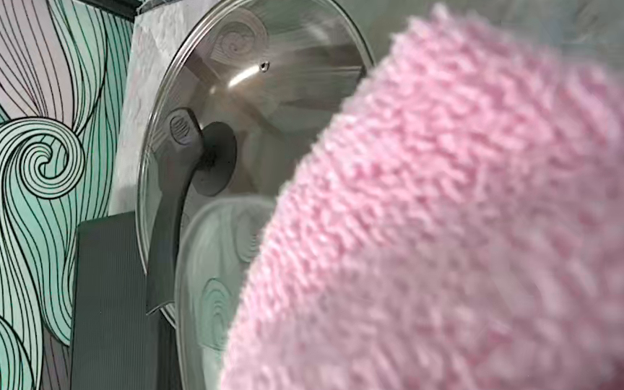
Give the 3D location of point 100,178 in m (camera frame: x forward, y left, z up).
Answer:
(0.802, 0.369, 0.028)

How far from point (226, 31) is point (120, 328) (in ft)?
1.214

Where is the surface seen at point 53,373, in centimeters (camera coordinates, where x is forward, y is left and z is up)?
(74.1, 41.4, -26.5)

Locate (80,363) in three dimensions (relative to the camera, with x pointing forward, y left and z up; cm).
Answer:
(65.8, 32.8, -22.1)

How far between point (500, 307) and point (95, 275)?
0.701 m

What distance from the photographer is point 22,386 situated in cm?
69.9

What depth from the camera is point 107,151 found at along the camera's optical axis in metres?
0.808

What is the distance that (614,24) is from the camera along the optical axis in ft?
1.196

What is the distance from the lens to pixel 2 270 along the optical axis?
66.7 cm

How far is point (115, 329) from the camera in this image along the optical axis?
2.007 feet

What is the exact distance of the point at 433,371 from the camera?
0.053 metres

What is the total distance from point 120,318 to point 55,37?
431mm

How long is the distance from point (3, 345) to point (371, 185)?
797 millimetres

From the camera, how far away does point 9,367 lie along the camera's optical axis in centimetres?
68.2

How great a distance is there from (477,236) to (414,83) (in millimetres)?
18

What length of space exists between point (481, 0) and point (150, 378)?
494mm

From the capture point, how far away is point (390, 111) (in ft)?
0.194

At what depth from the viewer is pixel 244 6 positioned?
19.29 inches
